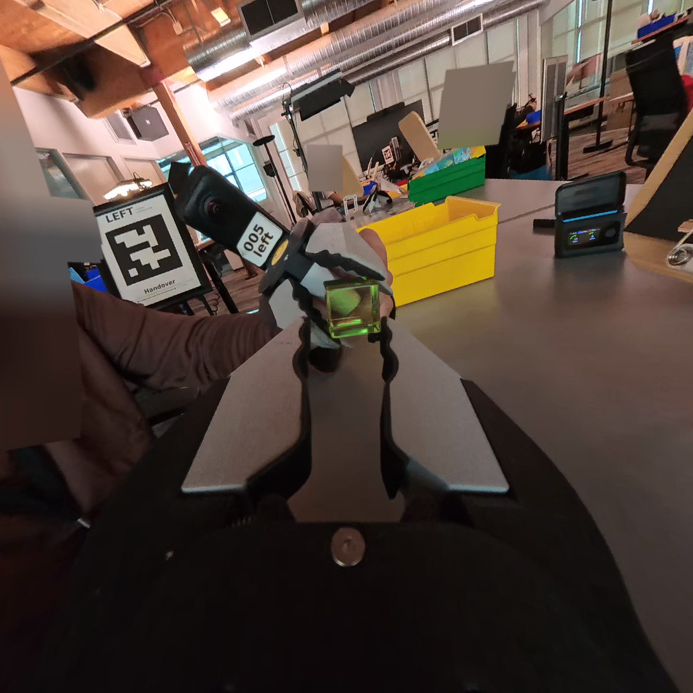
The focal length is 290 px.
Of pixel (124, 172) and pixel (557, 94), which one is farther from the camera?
pixel (124, 172)
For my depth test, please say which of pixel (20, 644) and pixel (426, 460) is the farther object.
pixel (20, 644)
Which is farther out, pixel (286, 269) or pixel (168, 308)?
pixel (168, 308)
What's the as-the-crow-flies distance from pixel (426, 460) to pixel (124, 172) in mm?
6259
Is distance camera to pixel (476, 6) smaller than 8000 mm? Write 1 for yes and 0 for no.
1
